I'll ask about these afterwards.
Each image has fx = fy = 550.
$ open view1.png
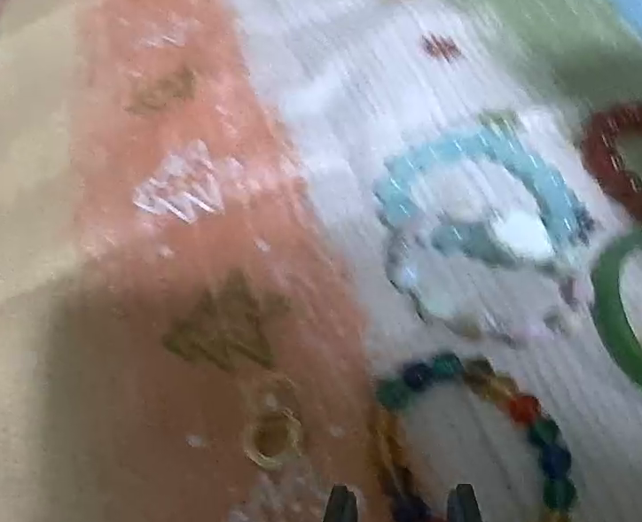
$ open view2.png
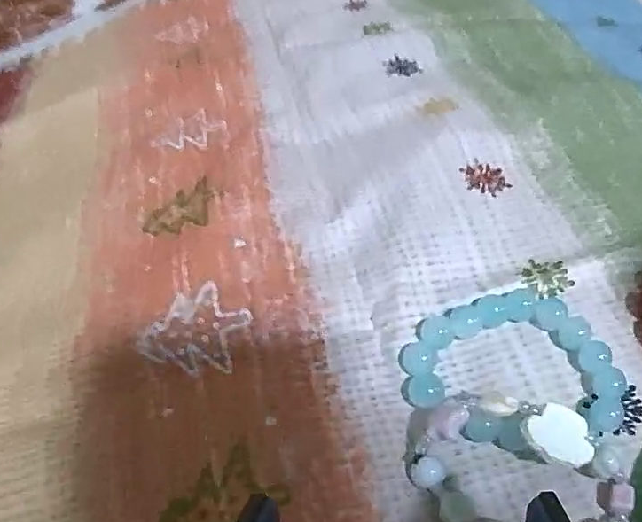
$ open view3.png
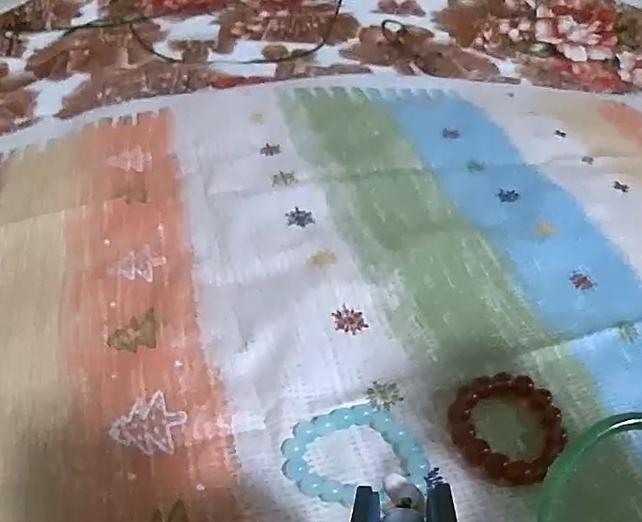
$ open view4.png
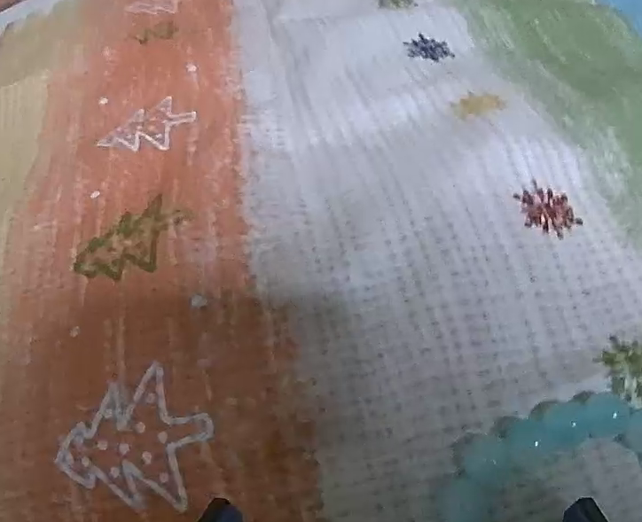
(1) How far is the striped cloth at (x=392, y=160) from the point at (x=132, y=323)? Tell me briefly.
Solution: Approximately 9.8cm.
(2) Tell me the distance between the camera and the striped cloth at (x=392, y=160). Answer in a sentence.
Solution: That's 18.2cm.
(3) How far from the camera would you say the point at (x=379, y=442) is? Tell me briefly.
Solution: Somewhere near 12.0cm.
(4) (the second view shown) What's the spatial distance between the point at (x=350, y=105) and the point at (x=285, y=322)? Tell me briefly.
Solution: ~14.1cm
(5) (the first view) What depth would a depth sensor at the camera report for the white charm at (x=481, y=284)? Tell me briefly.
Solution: 17.7cm, roughly.
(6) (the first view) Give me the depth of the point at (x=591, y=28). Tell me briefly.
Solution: Approximately 26.8cm.
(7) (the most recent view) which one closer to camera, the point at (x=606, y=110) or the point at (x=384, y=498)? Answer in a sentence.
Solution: The point at (x=384, y=498) is closer to the camera.
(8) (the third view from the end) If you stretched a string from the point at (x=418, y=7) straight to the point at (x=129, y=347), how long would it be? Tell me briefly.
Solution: Around 31.4cm.
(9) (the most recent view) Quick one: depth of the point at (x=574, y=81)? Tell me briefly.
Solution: 21.6cm.
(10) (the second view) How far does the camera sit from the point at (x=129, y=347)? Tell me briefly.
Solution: Maybe 19.5cm.
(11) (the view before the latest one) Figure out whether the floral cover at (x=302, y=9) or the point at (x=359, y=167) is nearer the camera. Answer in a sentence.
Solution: The closer one is the point at (x=359, y=167).
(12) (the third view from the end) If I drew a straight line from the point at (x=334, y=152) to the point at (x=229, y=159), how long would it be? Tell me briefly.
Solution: Somewhere around 5.1cm.
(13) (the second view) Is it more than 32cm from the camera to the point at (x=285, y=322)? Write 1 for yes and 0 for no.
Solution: 0
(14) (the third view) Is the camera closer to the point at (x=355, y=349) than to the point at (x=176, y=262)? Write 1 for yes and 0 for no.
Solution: 1
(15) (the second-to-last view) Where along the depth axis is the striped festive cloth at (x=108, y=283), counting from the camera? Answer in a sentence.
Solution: It's 35.9cm away.
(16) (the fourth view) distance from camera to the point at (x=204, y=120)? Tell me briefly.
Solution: Depth: 21.0cm.
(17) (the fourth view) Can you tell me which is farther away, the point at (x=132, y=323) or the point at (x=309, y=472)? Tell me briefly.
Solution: the point at (x=132, y=323)
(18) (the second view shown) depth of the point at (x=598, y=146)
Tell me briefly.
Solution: Estimated at 24.7cm.
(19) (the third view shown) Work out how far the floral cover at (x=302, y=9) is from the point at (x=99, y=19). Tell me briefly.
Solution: Around 31.6cm, point to point.
